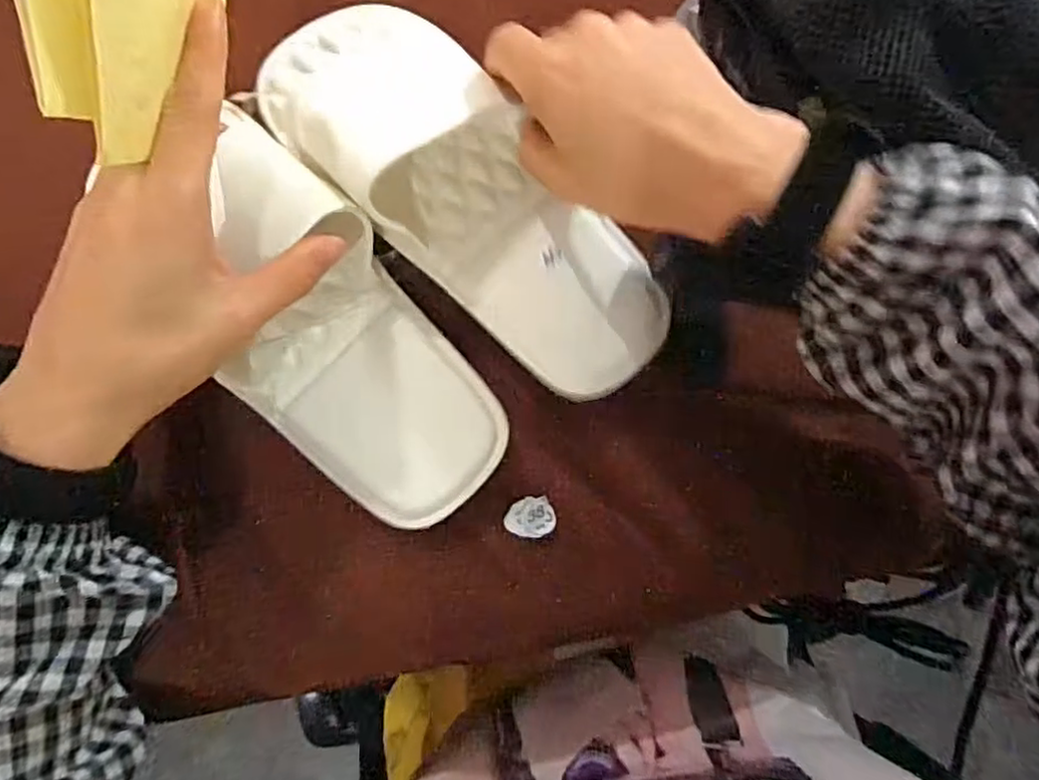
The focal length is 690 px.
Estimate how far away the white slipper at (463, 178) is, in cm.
32.4
